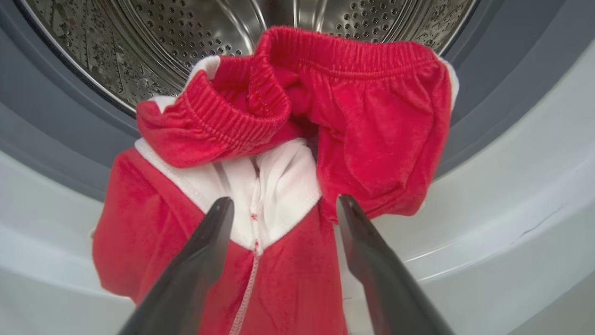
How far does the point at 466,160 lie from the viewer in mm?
150

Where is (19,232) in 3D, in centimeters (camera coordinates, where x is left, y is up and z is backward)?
(18.8, -4.4, -16.4)

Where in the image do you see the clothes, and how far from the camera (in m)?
(374,121), 0.117 m

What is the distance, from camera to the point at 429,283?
203mm

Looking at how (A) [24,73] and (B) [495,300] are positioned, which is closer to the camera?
(A) [24,73]

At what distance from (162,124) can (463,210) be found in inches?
7.33

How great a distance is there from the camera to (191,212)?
12.4 centimetres

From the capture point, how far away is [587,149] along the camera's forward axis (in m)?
0.136

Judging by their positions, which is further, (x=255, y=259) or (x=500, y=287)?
(x=500, y=287)

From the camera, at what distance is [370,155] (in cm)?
11.5

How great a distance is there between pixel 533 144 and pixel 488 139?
27mm

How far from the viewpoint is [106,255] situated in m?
0.131

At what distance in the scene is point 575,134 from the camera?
0.136 metres

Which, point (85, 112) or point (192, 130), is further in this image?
point (85, 112)

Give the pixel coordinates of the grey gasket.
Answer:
[33,115]

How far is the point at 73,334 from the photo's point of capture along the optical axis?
235mm

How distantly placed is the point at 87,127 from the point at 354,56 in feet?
0.588

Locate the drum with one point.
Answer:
(166, 19)

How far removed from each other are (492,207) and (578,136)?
0.192 feet

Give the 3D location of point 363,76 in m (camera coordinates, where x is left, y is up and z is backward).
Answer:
(-0.030, 0.042, -0.120)
